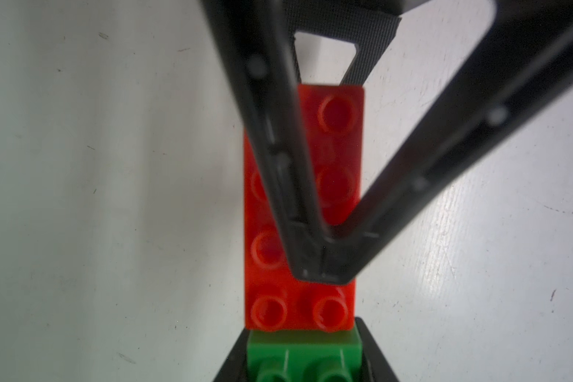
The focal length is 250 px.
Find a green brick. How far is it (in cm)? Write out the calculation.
Location: (302, 364)
Edge pixels: (248, 370), (359, 370)
Size in pixels = 359 - 248 = 111 px
Real size ≈ 3.1 cm
Distance from the camera = focal length · real size / size in pixels = 250 · 3.1 / 111 = 7.0 cm
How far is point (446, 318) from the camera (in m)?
0.212
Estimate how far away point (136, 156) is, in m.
0.199
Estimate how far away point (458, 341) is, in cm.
21.4
